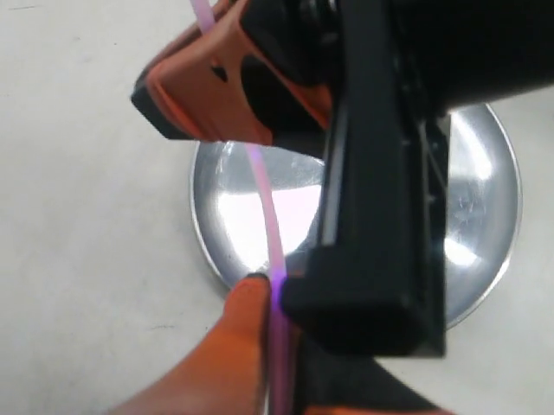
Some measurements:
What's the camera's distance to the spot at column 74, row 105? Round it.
0.39 meters.
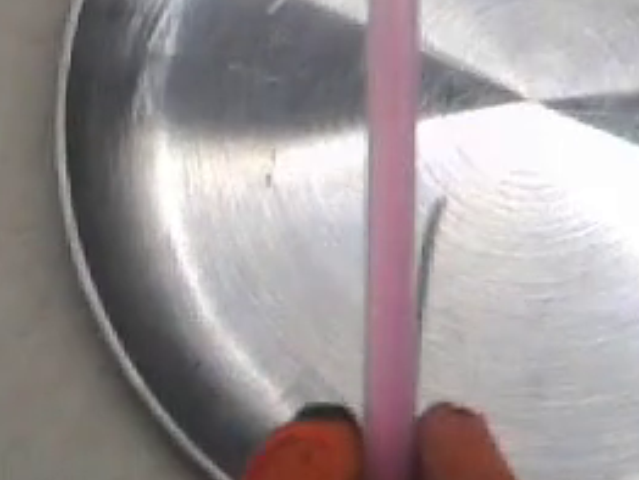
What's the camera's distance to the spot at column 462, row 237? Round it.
0.33 meters.
